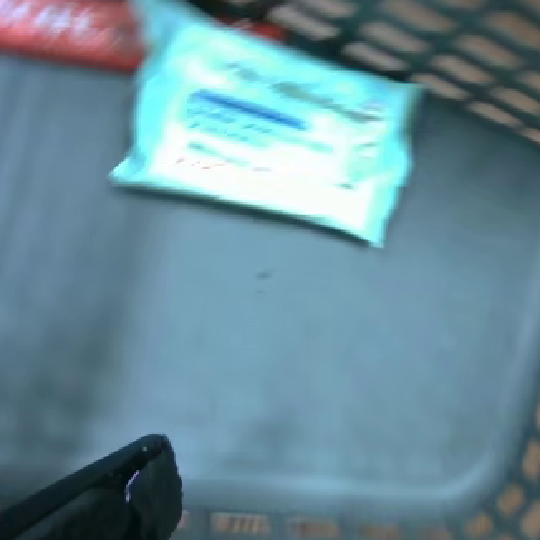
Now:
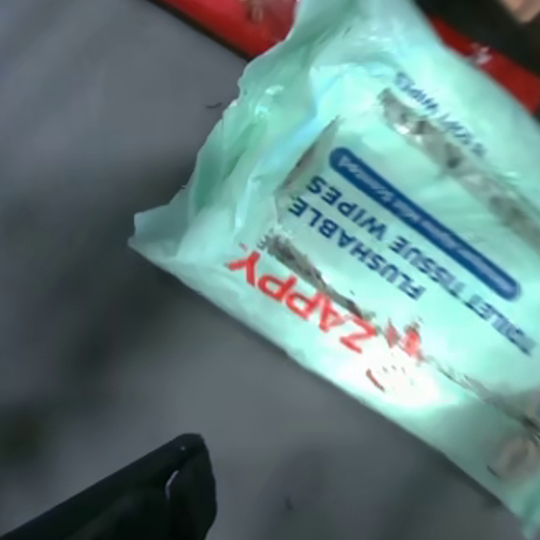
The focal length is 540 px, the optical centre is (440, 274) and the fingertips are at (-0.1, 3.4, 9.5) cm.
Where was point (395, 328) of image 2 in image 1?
[262, 165]
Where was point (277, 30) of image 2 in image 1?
[137, 54]
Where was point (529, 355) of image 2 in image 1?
[331, 153]
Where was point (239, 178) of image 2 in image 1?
[160, 123]
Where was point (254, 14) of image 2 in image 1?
[122, 50]
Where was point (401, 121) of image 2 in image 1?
[220, 68]
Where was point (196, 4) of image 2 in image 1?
[89, 57]
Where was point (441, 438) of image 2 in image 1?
[310, 210]
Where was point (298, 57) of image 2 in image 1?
[159, 59]
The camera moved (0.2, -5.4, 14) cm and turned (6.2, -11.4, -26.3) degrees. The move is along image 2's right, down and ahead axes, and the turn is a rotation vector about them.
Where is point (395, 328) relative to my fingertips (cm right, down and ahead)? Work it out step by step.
Same point in image 1: (262, 165)
Lens distortion: small
Without the rotation = (262, 165) rotated by (-6.2, 11.4, 26.3) degrees = (423, 186)
Shift in y = 186 - 328 = -142 px
Pixels from centre = 186 - 274 = -88 px
Depth = (focal length × move down - pixels from centre × move ahead) / shift = (540 × (-5.4) - (-88) × 14) / (-142) = (-2916 - (-1232)) / (-142) = -1684 / (-142) = 11.9 cm
Right of the camera = (x - centre x) × depth / focal length = (395 - 440) × 11.9 / 540 = -1.0 cm
Down from the camera = (y - centre y) × depth / focal length = (328 - 274) × 11.9 / 540 = 1.2 cm
From the fingertips = (right, down, depth) - fingertips = (-1.0, 1.2, 11.9) - (-0.1, 3.4, 9.5) = (-0.9, -2.2, 2.4) cm
Is that point where the fingertips would close? no
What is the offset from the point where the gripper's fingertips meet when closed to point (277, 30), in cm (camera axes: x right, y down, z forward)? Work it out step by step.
Same point in image 1: (137, 54)
Lens distortion: small
Without the rotation = (137, 54) rotated by (-6.2, 11.4, 26.3) degrees = (371, 54)
Shift in x = 371 - 277 = 94 px
Pixels from centre = 371 - 440 = -69 px
Depth = (focal length × move right - pixels from centre × move ahead) / shift = (540 × 0.2 - (-69) × 14) / 94 = (108 - (-966)) / 94 = 1074 / 94 = 11.4 cm
Right of the camera = (x - centre x) × depth / focal length = (277 - 440) × 11.4 / 540 = -3.4 cm
Down from the camera = (y - centre y) × depth / focal length = (30 - 274) × 11.4 / 540 = -5.2 cm
From the fingertips = (right, down, depth) - fingertips = (-3.4, -5.2, 11.4) - (-0.1, 3.4, 9.5) = (-3.3, -8.6, 1.9) cm
Is that point where the fingertips would close? no
